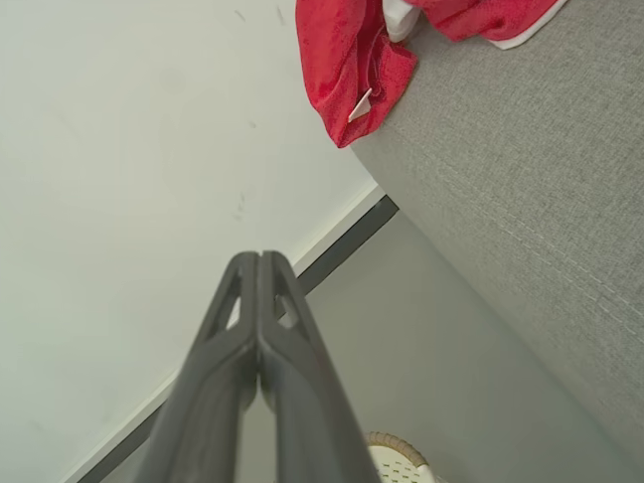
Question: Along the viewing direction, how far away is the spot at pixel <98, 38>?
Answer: It's roughly 52.1 cm from the lens.

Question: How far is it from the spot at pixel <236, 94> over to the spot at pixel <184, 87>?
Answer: Roughly 6.3 cm.

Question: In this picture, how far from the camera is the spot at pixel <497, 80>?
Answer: I'd estimate 26.9 cm.

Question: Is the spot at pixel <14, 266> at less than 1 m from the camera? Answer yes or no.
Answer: yes

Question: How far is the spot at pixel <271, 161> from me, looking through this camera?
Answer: It's 65.6 cm away.

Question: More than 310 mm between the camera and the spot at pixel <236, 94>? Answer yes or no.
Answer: yes

